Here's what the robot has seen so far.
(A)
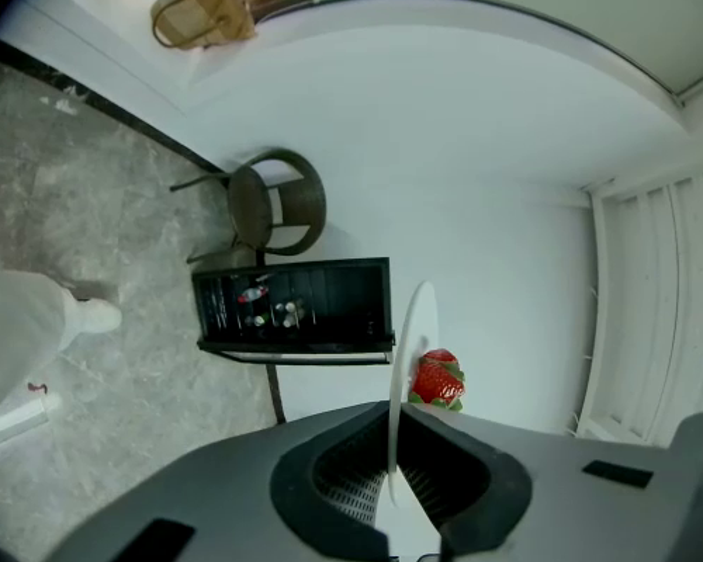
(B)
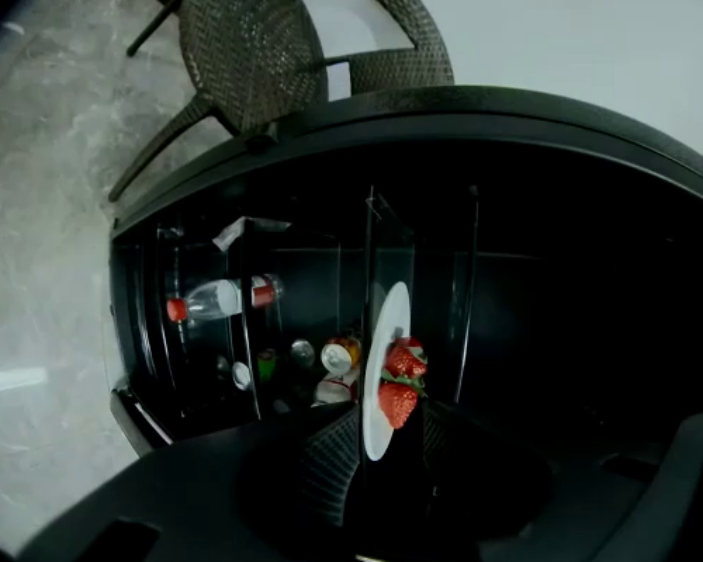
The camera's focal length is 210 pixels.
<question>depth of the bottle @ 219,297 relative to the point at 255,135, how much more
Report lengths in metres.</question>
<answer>approximately 0.26 metres</answer>
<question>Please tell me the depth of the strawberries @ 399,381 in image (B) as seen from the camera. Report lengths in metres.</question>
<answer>approximately 0.16 metres</answer>
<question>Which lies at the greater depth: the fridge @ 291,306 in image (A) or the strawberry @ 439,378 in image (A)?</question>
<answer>the fridge</answer>
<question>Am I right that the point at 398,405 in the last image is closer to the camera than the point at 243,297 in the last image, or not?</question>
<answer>yes</answer>
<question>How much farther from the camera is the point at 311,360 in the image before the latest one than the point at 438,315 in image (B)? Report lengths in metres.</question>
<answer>0.92 metres</answer>
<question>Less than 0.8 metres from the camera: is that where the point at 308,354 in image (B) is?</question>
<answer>yes</answer>
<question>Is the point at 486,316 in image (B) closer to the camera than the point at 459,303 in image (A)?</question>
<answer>yes</answer>
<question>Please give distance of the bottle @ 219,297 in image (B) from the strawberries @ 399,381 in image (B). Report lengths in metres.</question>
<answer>approximately 0.37 metres</answer>
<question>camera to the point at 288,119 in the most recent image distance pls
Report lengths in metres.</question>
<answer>approximately 0.12 metres</answer>
